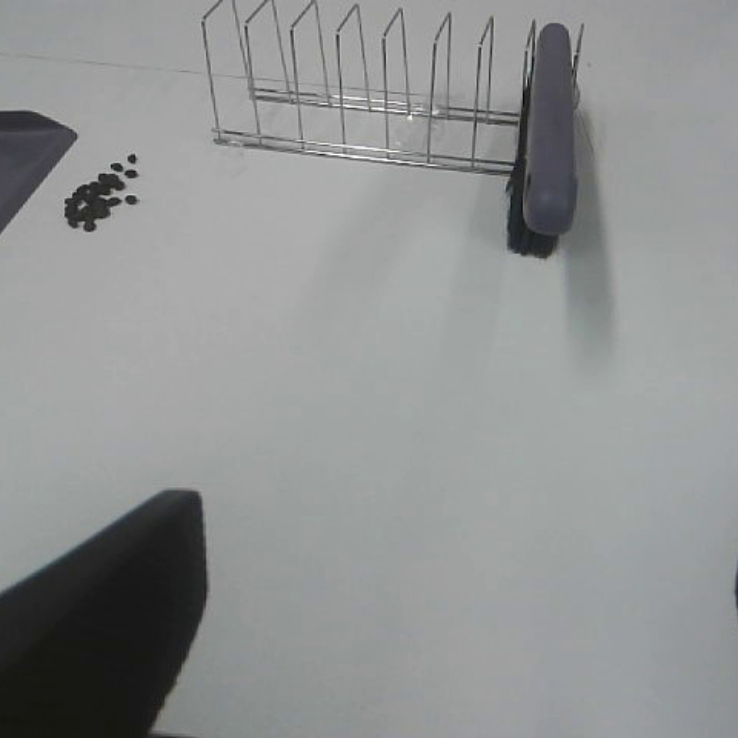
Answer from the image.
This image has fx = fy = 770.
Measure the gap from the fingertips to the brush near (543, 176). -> 30.7 cm.
